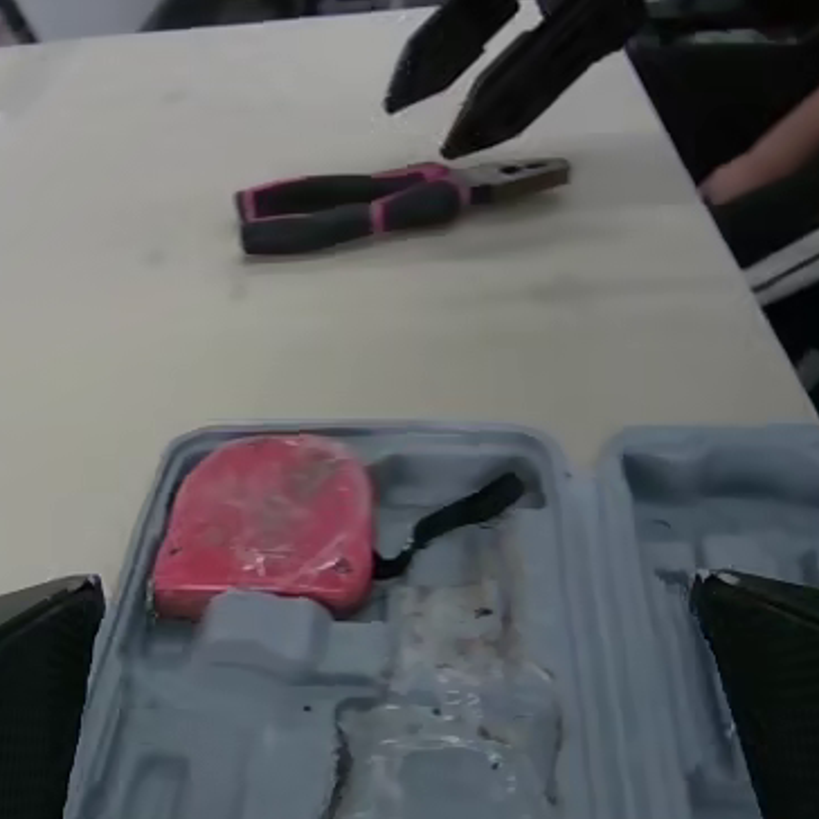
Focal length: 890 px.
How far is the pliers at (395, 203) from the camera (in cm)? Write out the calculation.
True size: about 14.7 cm
Opposite edges: (241, 223), (563, 183)
Size in the image = sqrt((563 - 241)^2 + (223 - 183)^2) = 324 px
Distance = focal length * true size / size in the image = 890 * 14.7 / 324 = 40.4 cm
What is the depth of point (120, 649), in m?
0.229
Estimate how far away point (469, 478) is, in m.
0.265
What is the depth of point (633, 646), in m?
0.217
